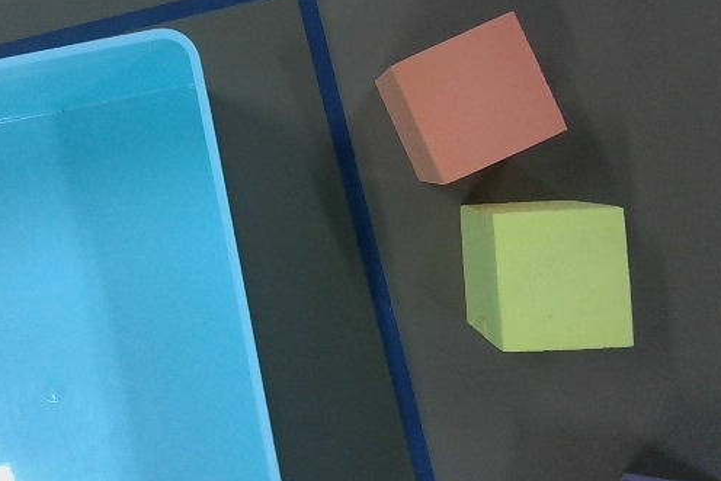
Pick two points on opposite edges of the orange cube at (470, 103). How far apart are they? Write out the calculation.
Physical size ≈ 6.1 cm
Edges: (442, 42), (497, 161)
Apparent size = √((497 − 442)² + (161 − 42)²) = 131 px
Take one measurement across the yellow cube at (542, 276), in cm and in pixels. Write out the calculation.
Physical size ≈ 8.0 cm
Edges: (464, 280), (629, 272)
Apparent size = √((629 − 464)² + (280 − 272)²) = 165 px
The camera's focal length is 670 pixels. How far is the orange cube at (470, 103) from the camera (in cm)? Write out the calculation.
Distance from the camera = focal length × physical size ÷ apparent size = 670 × 6.1 ÷ 131 = 31.2 cm
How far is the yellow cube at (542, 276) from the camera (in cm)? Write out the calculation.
Distance from the camera = focal length × physical size ÷ apparent size = 670 × 8.0 ÷ 165 = 32.5 cm
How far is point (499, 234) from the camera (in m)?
0.315
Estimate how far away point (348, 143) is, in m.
0.372
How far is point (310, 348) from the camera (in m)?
0.372
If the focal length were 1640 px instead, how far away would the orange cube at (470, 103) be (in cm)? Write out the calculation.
Distance from the camera = focal length × physical size ÷ apparent size = 1640 × 6.1 ÷ 131 = 76.4 cm
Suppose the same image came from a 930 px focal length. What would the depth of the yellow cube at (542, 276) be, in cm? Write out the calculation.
Distance from the camera = focal length × physical size ÷ apparent size = 930 × 8.0 ÷ 165 = 45.1 cm
